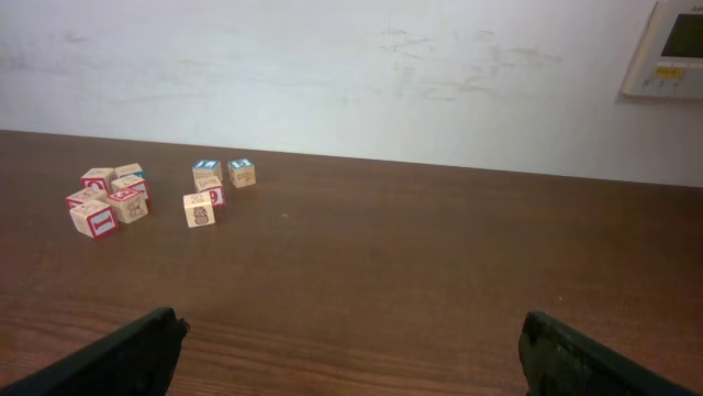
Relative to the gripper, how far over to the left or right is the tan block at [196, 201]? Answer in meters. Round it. 0.18m left or so.
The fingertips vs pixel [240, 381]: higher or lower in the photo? In the photo, the fingertips appear higher than pixel [240, 381].
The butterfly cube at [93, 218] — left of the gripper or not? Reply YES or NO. YES
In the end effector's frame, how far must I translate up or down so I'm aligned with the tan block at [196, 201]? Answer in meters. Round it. The gripper's vertical error to the tan block at [196, 201], expressed in its own frame, is 0.11m down.
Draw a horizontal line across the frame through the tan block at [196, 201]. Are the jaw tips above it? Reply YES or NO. NO.
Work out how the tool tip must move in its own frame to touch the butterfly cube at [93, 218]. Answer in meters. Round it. The gripper should go 0.29m left, 0.11m down and 0.27m forward.
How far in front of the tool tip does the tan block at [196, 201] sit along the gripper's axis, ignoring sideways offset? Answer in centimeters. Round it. The tan block at [196, 201] is 31cm ahead.
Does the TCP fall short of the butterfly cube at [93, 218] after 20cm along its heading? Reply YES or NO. YES
